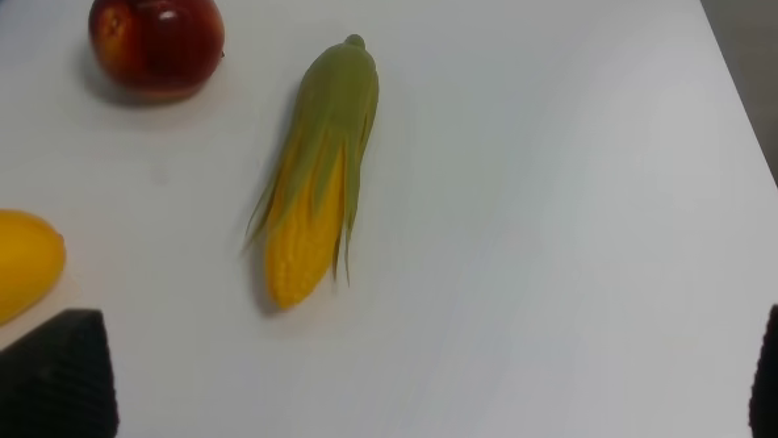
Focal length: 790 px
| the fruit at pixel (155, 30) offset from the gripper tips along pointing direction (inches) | 14.1 |
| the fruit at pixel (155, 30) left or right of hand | left |
